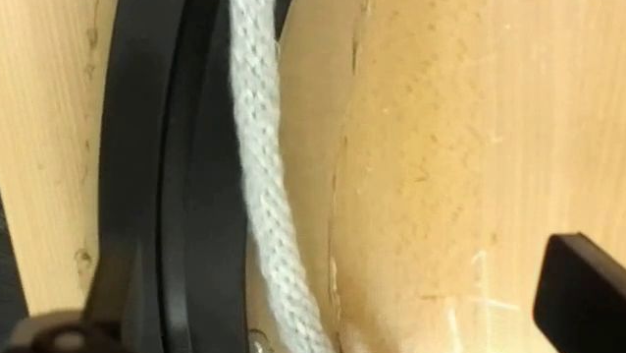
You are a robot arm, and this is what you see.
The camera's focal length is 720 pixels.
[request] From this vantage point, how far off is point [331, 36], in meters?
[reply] 0.315 meters
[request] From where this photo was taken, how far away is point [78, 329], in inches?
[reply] 4.3 inches
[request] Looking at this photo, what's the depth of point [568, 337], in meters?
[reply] 0.157 meters
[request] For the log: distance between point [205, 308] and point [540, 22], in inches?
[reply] 8.0 inches
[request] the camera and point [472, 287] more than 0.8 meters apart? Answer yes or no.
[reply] no
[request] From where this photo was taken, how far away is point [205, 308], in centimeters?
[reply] 30.3 centimeters
